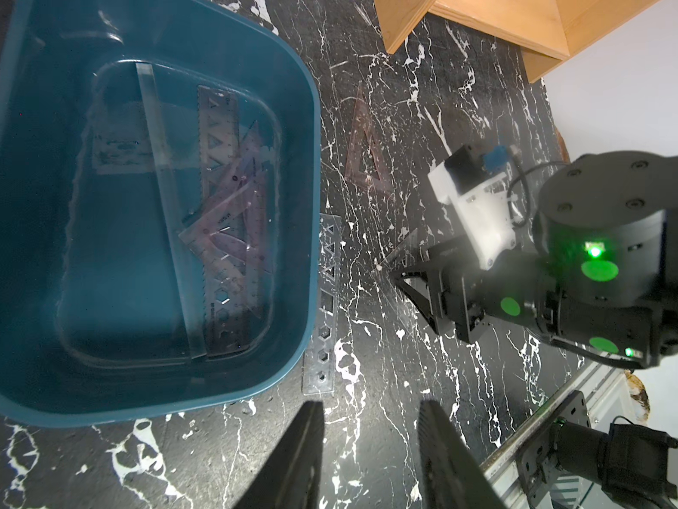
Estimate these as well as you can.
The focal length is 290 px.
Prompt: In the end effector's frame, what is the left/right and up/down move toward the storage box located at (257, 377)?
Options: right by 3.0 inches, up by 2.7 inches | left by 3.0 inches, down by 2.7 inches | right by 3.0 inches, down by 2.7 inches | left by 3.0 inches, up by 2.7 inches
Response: left by 3.0 inches, down by 2.7 inches

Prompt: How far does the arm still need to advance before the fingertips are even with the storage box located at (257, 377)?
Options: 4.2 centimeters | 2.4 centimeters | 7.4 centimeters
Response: 7.4 centimeters

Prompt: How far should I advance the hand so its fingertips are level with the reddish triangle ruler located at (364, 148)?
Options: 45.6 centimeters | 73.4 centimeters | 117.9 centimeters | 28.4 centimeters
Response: 28.4 centimeters

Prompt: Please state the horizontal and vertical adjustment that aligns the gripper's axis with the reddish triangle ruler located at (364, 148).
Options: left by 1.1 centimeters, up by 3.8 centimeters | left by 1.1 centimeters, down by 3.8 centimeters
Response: left by 1.1 centimeters, up by 3.8 centimeters

